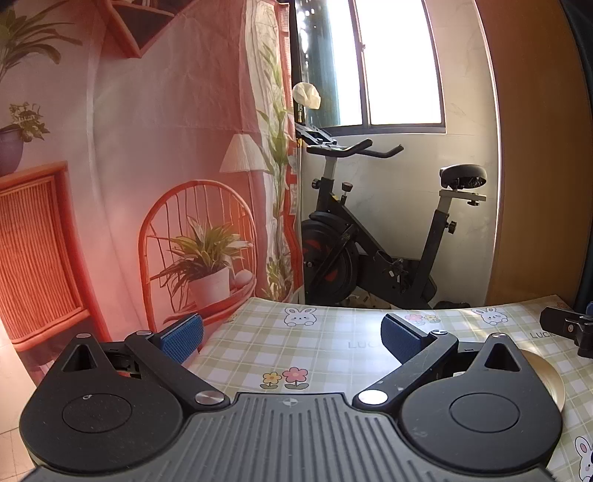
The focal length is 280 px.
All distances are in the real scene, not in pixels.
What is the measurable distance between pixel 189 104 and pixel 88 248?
42.1 cm

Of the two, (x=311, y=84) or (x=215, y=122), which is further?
(x=311, y=84)

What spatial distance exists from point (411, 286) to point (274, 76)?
1.037 meters

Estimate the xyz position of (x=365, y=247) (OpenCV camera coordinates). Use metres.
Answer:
(0.335, -0.016, 1.232)

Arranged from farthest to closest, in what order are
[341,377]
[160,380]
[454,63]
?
1. [454,63]
2. [341,377]
3. [160,380]

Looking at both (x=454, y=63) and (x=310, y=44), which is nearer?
(x=454, y=63)

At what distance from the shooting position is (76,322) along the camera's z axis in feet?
1.298

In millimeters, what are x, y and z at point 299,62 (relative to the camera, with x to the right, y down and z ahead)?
(53, -1288, 1595)

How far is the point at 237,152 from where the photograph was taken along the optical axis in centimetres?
76.4

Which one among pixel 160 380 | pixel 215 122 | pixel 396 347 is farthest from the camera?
pixel 215 122

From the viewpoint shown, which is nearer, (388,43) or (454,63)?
(454,63)

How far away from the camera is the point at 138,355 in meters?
0.076

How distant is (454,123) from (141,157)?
126.1 cm

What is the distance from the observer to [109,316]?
46.4cm

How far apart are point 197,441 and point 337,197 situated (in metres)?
1.296

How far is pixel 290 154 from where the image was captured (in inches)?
44.74

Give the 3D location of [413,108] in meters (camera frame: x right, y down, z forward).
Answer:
(0.661, -0.774, 1.268)

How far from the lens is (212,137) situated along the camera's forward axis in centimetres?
67.8

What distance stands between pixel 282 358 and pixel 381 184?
1.171 metres

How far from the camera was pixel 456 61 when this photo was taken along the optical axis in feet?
3.018

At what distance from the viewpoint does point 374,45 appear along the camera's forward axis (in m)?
1.243

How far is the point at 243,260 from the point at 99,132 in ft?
1.717

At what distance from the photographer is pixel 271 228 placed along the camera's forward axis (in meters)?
1.000
